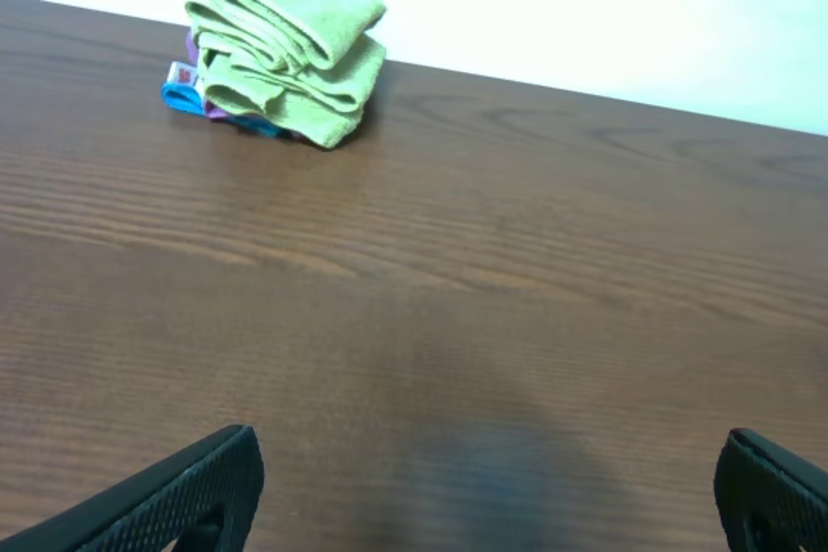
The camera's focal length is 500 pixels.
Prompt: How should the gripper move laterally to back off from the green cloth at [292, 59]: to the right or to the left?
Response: right

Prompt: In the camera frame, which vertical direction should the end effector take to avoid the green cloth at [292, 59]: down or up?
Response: down

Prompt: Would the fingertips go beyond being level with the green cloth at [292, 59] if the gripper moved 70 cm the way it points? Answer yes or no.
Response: yes

